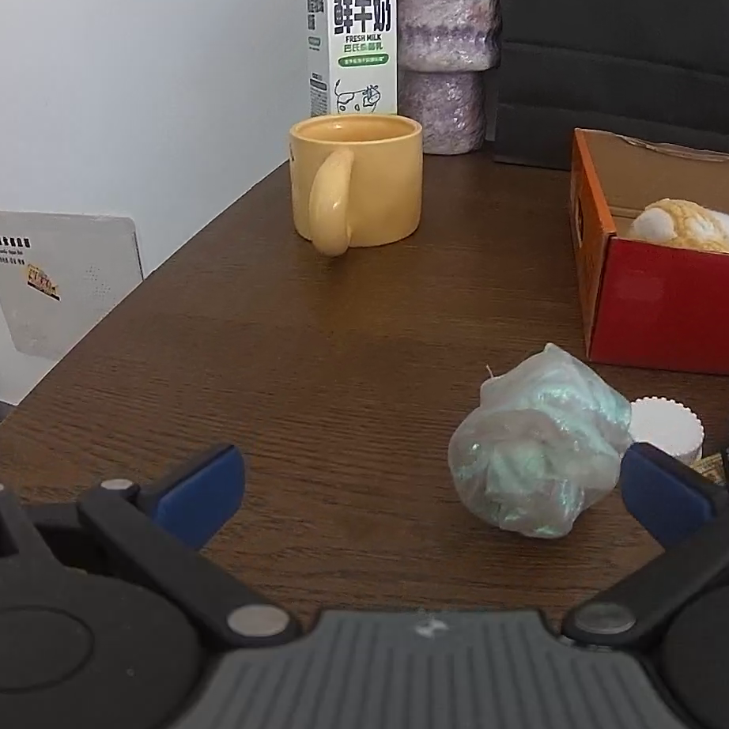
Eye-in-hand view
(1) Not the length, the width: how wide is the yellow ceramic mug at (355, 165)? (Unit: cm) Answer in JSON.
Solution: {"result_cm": 9.0}
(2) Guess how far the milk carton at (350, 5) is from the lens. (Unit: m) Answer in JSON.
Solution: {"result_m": 0.501}
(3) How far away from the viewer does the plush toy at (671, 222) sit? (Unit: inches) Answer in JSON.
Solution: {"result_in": 12.1}
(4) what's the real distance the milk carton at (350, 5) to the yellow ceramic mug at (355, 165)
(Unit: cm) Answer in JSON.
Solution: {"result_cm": 23.0}
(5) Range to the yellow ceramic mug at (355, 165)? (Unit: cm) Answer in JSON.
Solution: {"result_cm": 37.5}
